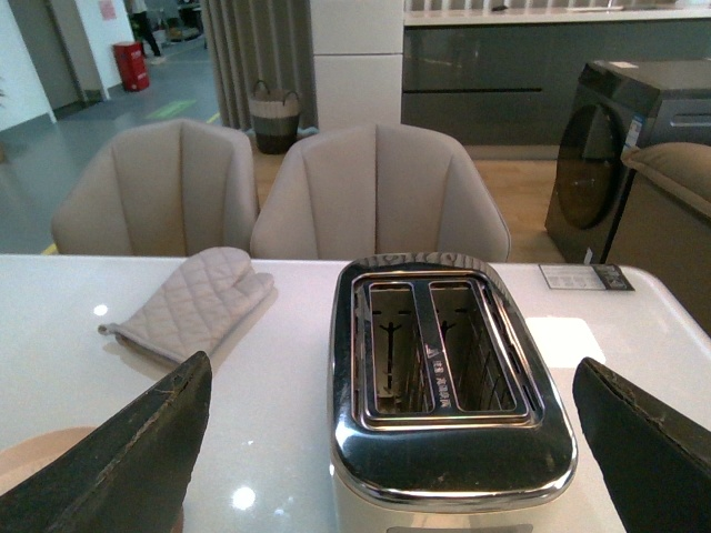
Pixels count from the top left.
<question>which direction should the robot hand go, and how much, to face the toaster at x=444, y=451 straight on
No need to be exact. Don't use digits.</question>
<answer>right forty-four millimetres, then down one hundred fifty millimetres</answer>
